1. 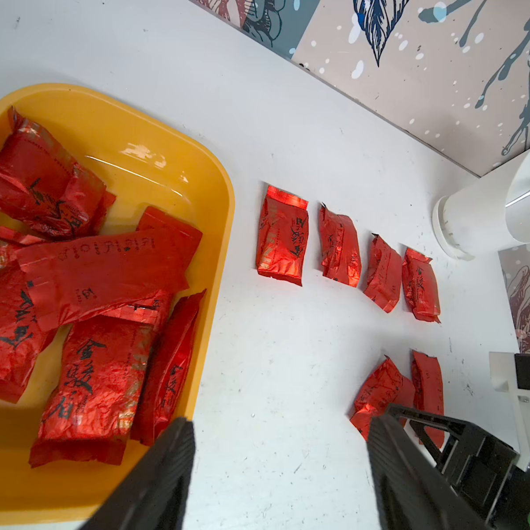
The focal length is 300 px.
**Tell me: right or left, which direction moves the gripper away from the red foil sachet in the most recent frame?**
Right

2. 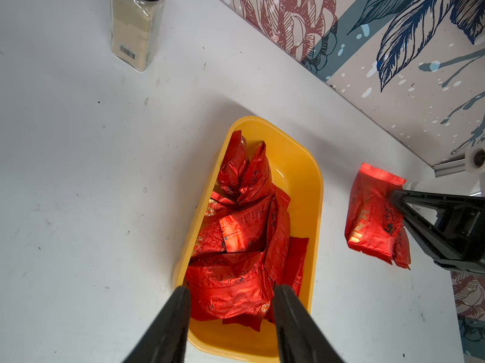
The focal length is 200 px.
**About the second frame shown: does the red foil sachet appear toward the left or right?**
Right

